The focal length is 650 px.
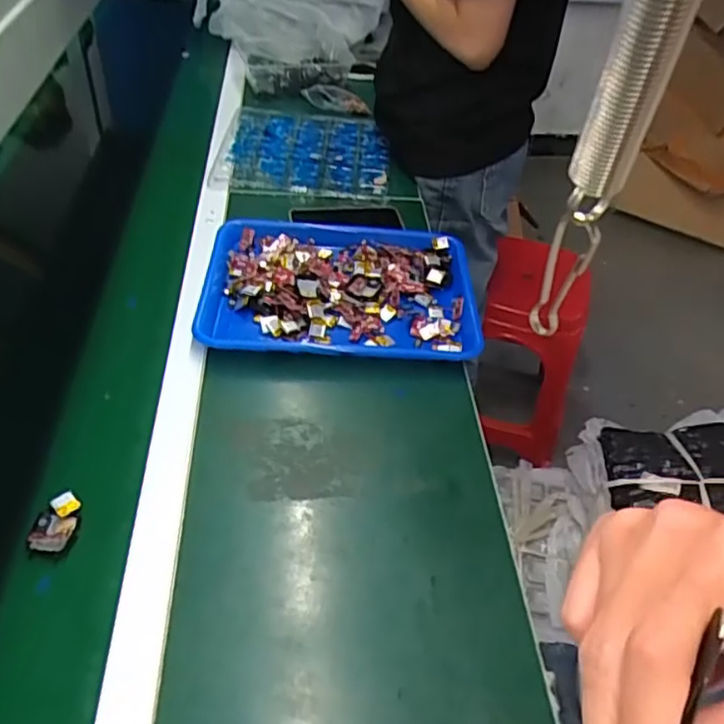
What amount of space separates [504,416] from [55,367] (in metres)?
1.189

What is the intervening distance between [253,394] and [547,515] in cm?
67.5

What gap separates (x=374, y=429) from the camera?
2.224 ft

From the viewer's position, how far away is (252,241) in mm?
860

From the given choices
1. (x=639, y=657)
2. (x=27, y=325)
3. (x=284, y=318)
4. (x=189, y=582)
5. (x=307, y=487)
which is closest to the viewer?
(x=639, y=657)

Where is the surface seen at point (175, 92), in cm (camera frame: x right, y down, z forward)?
(-40.3, -58.0, 139.3)

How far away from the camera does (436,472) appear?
0.645m

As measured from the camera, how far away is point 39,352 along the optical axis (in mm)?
1521

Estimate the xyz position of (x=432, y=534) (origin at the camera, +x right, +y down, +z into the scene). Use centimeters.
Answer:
(6.5, 15.9, 59.6)

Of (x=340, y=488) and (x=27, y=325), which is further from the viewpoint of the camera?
(x=27, y=325)

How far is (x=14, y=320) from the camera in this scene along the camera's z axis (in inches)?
59.06

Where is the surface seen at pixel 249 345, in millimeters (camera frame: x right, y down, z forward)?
(-126, -18, 722)

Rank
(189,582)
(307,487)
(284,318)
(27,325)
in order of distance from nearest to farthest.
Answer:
(189,582) < (307,487) < (284,318) < (27,325)

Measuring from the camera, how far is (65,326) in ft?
5.176

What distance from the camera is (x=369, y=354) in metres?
0.729

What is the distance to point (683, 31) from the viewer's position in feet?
0.265

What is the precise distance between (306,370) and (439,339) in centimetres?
16.2

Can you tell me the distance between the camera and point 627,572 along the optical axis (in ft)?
0.731

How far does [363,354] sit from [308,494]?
0.604 ft

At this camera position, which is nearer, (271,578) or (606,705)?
(606,705)

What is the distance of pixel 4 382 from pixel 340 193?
95.7 centimetres

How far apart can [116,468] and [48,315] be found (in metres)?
1.083

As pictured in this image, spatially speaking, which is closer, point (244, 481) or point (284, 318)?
point (244, 481)
